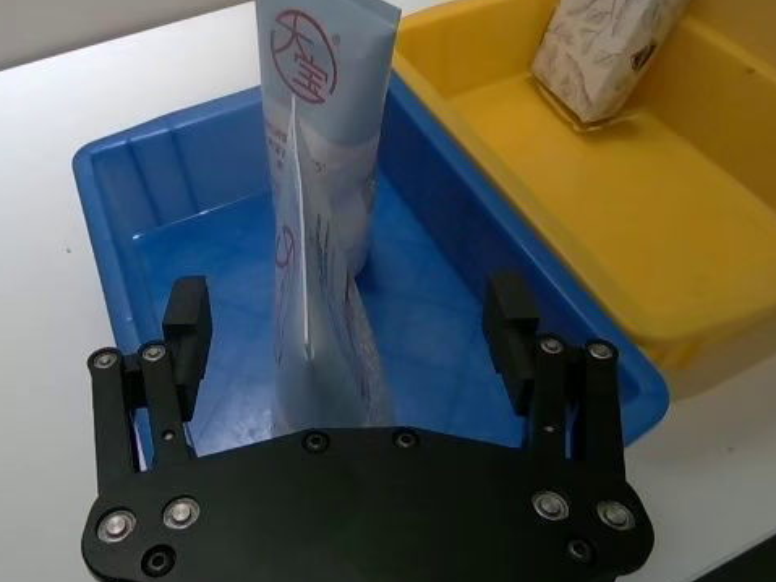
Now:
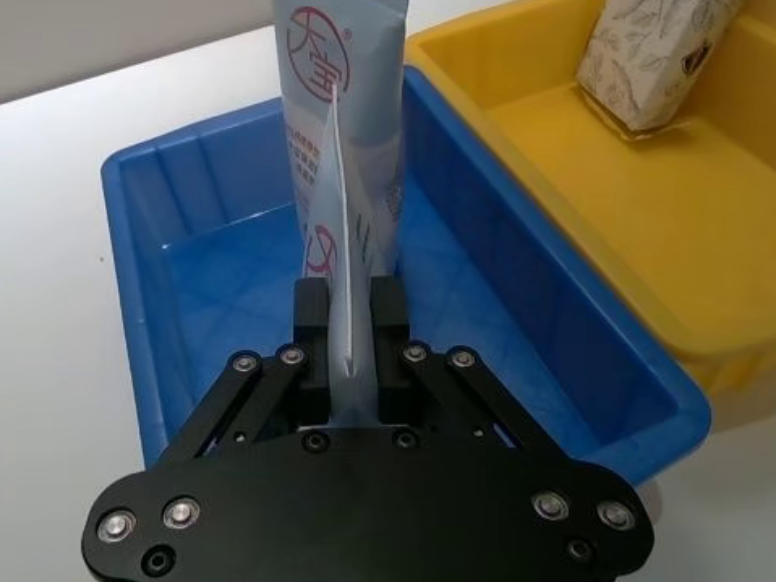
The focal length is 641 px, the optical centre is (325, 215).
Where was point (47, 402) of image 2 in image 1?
[26, 398]
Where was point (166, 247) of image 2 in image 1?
[136, 237]
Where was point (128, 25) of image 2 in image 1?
[84, 7]
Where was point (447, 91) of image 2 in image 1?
[416, 85]
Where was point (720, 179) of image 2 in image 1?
[663, 168]
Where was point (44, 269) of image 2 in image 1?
[11, 263]
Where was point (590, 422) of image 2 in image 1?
hidden
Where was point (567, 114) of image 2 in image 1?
[523, 104]
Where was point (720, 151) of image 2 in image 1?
[663, 142]
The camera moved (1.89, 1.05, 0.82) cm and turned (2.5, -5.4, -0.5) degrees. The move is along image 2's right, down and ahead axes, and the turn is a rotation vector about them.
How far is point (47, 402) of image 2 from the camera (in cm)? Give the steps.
Match in image 1: (26, 398)
Lens distortion: small
Corrected for the turn = (26, 398) rotated by (-2.5, 5.4, 0.5) degrees = (92, 419)
Disparity in x = 92 − 47 = 45 px
Pixels from centre = 92 − 325 = -233 px
Depth = (focal length × move right − pixels from centre × move ahead) ÷ disparity = (641 × 1.89 − (-233) × 0.82) ÷ 45 = (1211.49 − (-191.06)) ÷ 45 = 1402.55 ÷ 45 = 31.2 cm
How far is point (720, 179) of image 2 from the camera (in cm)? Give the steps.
Match in image 1: (663, 168)
Lens distortion: small
Corrected for the turn = (663, 168) rotated by (-2.5, 5.4, 0.5) degrees = (744, 198)
Disparity in x = 744 − 720 = 24 px
Pixels from centre = 744 − 325 = 419 px
Depth = (focal length × move right − pixels from centre × move ahead) ÷ disparity = (641 × 1.89 − 419 × 0.82) ÷ 24 = (1211.49 − 343.58) ÷ 24 = 867.91 ÷ 24 = 36.2 cm
